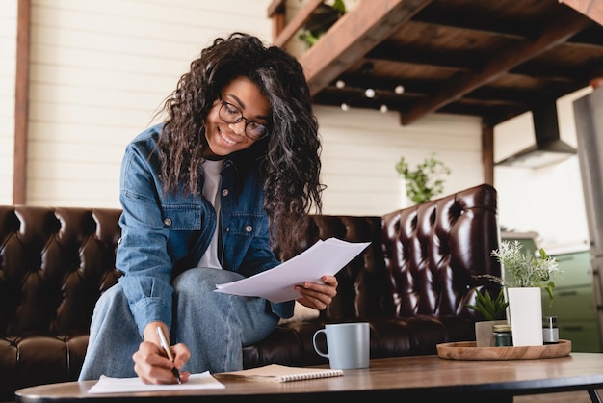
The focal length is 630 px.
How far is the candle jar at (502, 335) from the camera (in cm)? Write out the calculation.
Opposite edges: (502, 324), (502, 347)
Actual span ≈ 5.6 cm
Span in pixels = 347 - 324 = 23 px
Distance = focal length · actual span / span in pixels = 630 · 5.6 / 23 = 153.4 cm
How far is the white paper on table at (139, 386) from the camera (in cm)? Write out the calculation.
Opposite edges: (90, 387), (222, 383)
Actual span ≈ 19.9 cm
Span in pixels = √((222 - 90)² + (387 - 383)²) = 132 px
Distance = focal length · actual span / span in pixels = 630 · 19.9 / 132 = 95.0 cm
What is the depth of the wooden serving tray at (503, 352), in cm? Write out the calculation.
Opposite edges: (437, 352), (571, 348)
Actual span ≈ 30.9 cm
Span in pixels = √((571 - 437)² + (352 - 348)²) = 134 px
Distance = focal length · actual span / span in pixels = 630 · 30.9 / 134 = 145.3 cm
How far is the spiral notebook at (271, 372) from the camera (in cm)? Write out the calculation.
Opposite edges: (214, 375), (343, 371)
Actual span ≈ 21.7 cm
Span in pixels = √((343 - 214)² + (375 - 371)²) = 129 px
Distance = focal length · actual span / span in pixels = 630 · 21.7 / 129 = 106.0 cm
